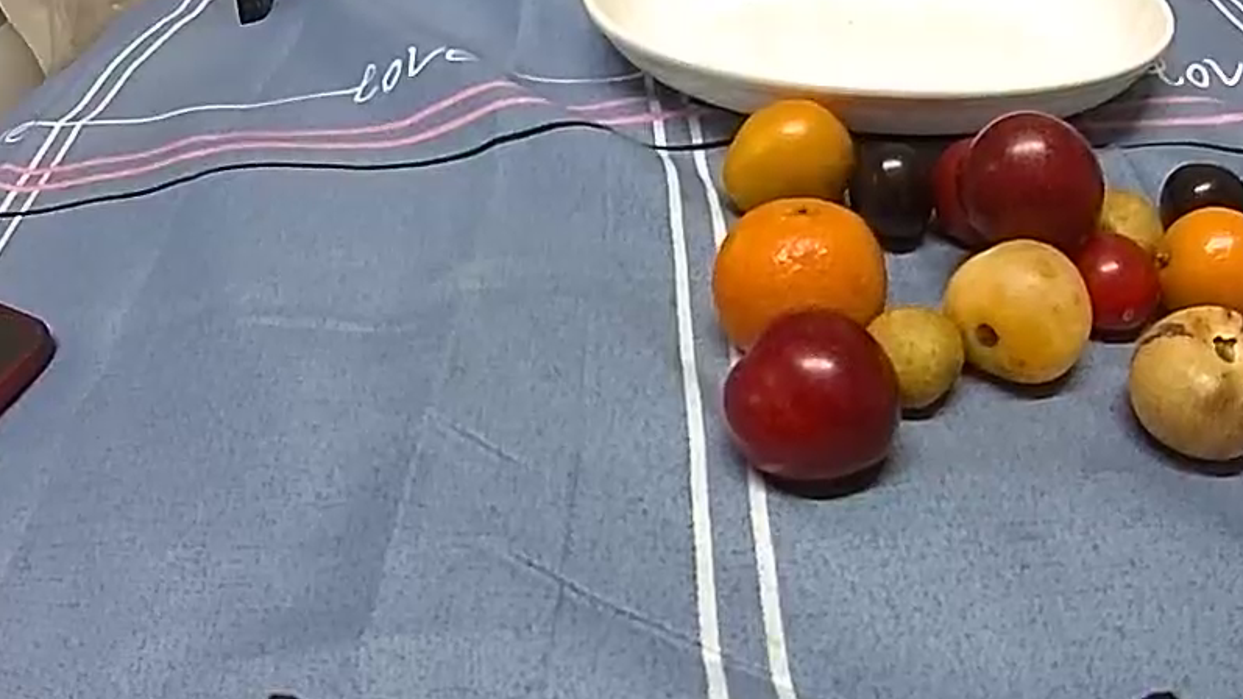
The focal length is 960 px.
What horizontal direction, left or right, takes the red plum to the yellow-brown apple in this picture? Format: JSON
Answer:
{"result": "right"}
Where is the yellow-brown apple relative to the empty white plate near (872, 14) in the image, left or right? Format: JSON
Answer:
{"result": "right"}
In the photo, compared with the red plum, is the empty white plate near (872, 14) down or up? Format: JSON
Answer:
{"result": "up"}
